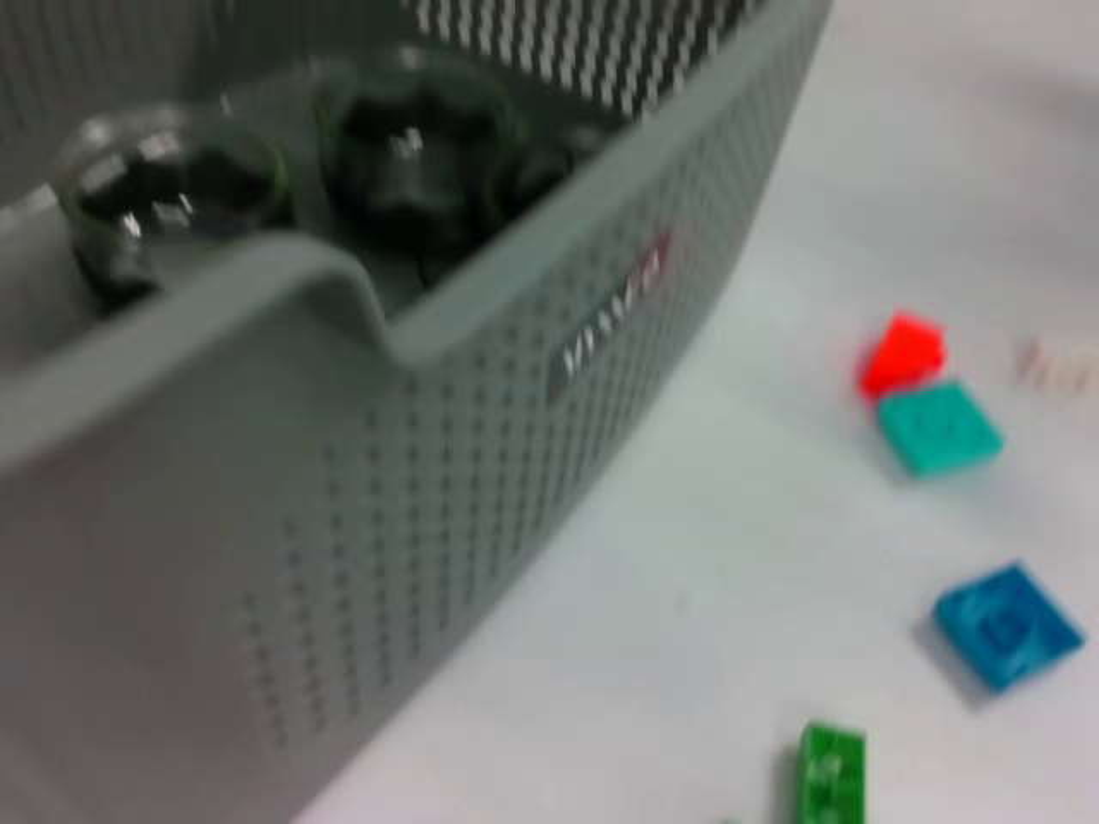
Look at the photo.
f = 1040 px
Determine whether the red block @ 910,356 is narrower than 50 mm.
Yep
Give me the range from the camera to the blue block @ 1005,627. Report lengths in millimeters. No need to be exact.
319 mm
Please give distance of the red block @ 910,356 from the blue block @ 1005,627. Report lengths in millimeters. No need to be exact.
110 mm
